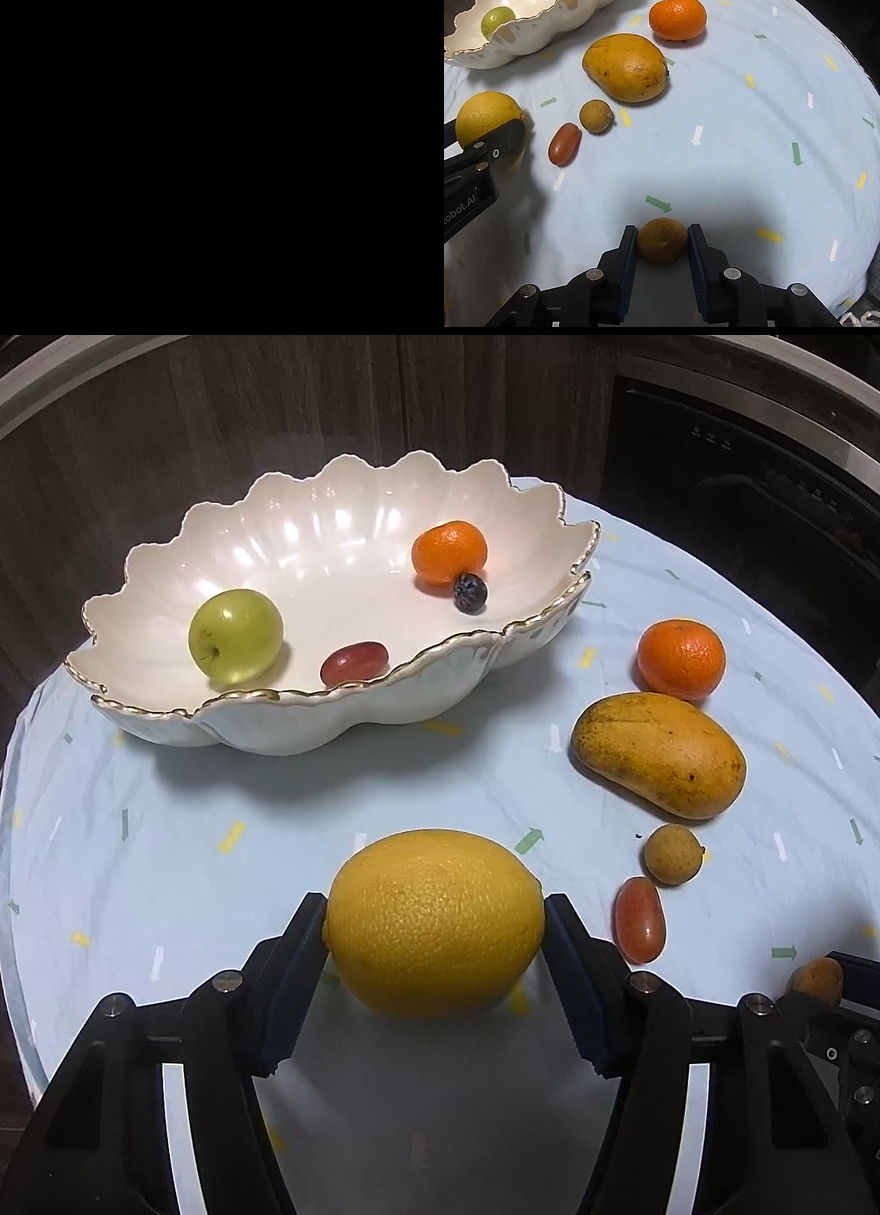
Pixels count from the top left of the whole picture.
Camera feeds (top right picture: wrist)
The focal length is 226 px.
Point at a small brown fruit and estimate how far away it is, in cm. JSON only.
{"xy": [662, 241], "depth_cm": 10.2}
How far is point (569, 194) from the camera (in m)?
0.139
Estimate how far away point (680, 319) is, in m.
0.109
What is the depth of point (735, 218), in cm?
12.4
